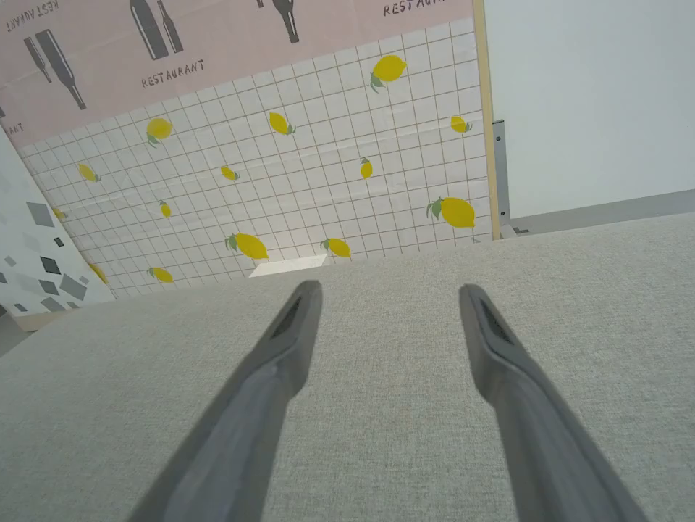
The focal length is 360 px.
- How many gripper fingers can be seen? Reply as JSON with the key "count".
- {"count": 2}
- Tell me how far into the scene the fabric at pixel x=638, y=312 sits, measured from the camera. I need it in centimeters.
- 23.5 centimeters
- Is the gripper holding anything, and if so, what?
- No, there is nothing between the gripper's fingers.
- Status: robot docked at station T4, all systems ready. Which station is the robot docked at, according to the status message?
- Station T4
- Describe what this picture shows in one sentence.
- Two grey gripper fingers reach out over an empty grey textured surface, with a white grid-patterned sheet of yellow lemons and a pink band of bottle drawings behind it.
